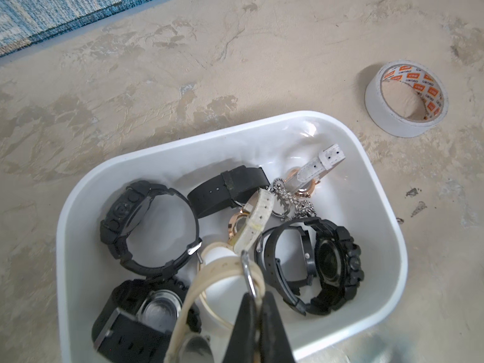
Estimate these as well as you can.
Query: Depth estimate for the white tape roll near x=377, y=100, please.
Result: 0.25 metres, roughly.
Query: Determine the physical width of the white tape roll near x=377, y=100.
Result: roughly 0.09 metres
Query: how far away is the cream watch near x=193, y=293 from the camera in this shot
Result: Approximately 0.10 metres.
